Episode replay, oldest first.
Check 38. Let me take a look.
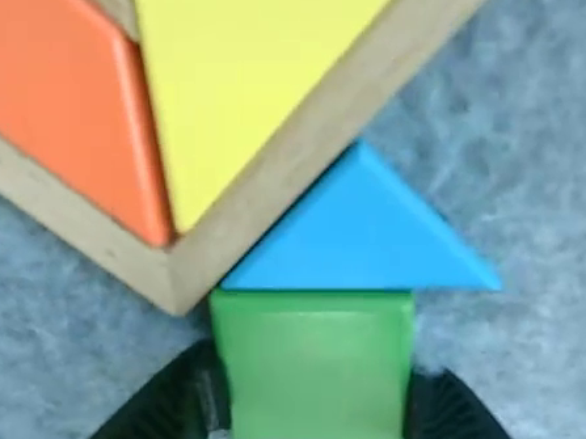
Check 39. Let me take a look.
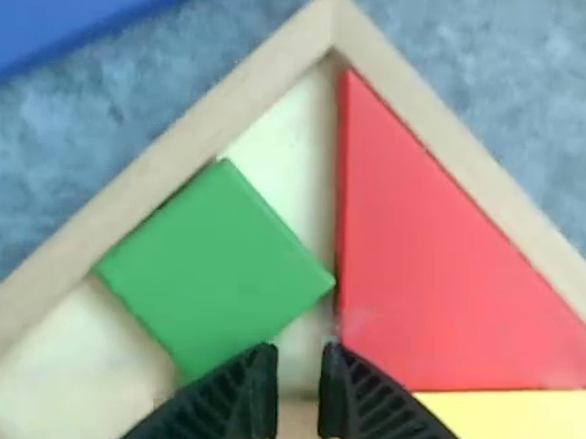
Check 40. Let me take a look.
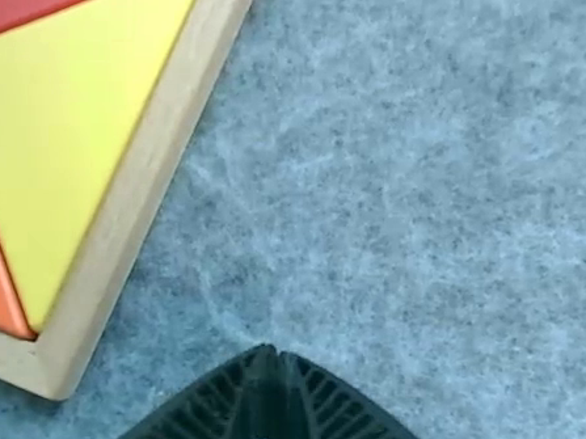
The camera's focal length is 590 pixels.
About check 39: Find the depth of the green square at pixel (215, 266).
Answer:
119mm
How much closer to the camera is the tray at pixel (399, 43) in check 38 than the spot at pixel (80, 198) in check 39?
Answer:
45mm
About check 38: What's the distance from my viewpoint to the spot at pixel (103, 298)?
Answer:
115mm
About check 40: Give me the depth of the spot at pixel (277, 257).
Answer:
139mm
